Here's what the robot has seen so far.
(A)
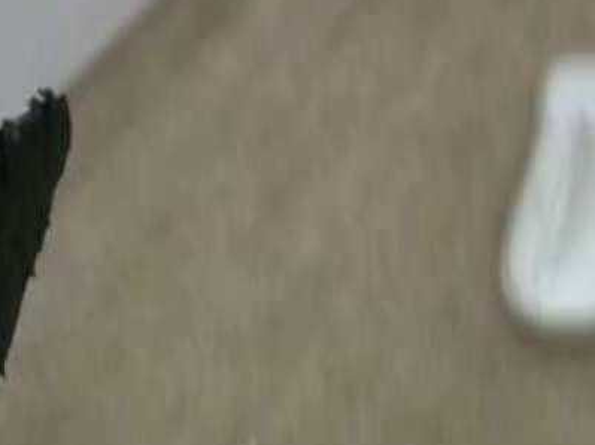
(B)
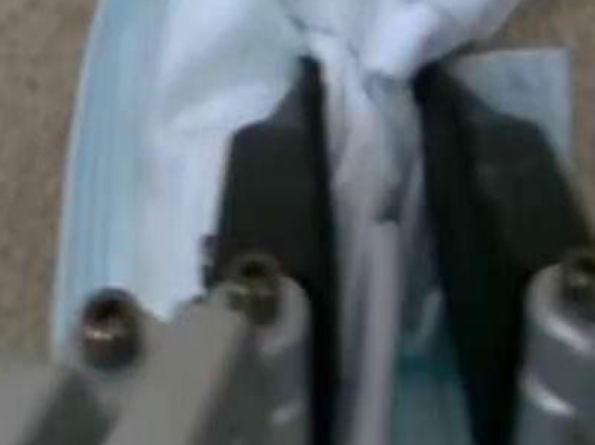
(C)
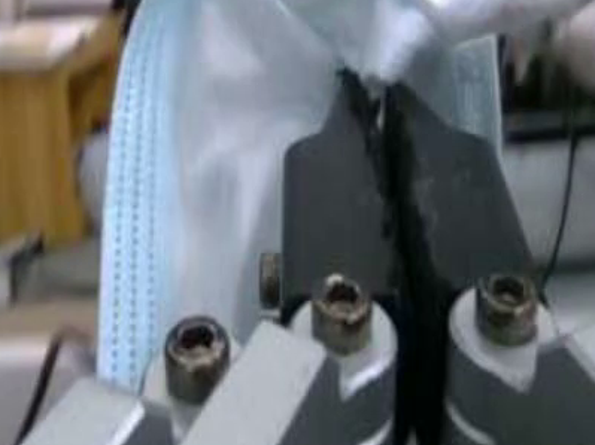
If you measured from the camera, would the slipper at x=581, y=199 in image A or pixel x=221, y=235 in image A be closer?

slipper at x=581, y=199 in image A

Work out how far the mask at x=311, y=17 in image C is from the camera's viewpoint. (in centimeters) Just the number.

14.1

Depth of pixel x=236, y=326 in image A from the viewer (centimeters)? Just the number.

63.7

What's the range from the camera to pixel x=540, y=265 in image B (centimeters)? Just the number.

8.5

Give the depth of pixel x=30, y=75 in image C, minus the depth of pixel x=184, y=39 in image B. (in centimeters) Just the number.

194.7

